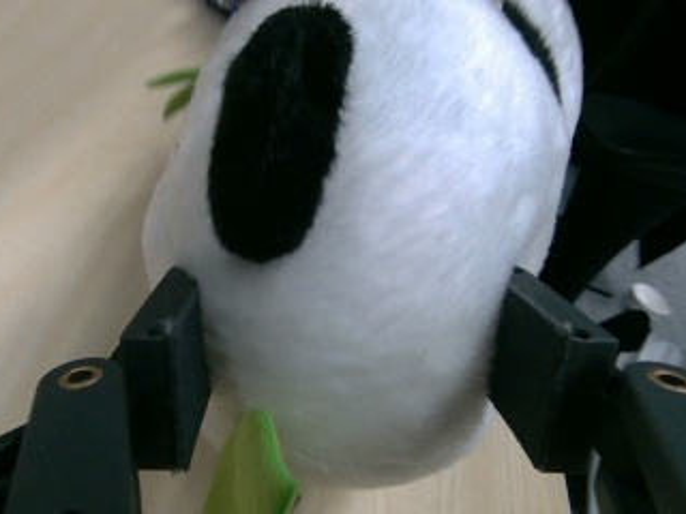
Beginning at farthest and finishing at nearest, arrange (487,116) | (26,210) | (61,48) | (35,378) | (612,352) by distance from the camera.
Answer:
(61,48), (26,210), (35,378), (487,116), (612,352)

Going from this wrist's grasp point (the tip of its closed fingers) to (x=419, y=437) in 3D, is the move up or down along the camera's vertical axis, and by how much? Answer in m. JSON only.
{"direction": "down", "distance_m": 0.027}

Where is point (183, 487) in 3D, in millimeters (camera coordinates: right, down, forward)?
(-53, 77, 150)

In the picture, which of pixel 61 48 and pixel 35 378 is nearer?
pixel 35 378

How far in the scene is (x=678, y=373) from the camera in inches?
2.77

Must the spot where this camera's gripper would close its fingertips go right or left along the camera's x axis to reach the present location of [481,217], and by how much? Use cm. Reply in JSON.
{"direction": "right", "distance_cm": 3.0}

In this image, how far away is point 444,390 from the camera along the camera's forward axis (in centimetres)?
8.8

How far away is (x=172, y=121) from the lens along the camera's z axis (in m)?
0.264

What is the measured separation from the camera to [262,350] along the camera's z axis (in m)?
0.085

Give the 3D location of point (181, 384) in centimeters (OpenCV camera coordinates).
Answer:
(-2.6, 2.1, 7.3)

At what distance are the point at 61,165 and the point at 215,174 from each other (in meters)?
0.178

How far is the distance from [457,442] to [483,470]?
0.117m

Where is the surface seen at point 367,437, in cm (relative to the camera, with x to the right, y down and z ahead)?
(0.4, 3.4, 8.8)

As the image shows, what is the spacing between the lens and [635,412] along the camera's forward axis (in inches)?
2.53

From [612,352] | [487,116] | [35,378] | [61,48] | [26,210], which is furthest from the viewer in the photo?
[61,48]

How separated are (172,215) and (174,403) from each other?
3.9 centimetres

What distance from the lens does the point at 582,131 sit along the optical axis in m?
0.392

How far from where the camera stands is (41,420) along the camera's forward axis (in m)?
0.054

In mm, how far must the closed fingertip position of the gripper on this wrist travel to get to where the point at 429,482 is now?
111

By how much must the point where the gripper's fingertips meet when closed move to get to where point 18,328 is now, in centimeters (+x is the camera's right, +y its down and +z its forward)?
(-11.9, 1.9, 4.7)

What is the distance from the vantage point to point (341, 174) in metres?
0.078

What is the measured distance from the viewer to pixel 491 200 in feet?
0.340

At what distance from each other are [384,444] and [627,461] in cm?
3.9

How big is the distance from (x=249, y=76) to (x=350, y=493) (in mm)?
150

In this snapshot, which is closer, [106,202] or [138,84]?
[106,202]

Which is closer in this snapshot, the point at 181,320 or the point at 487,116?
the point at 181,320
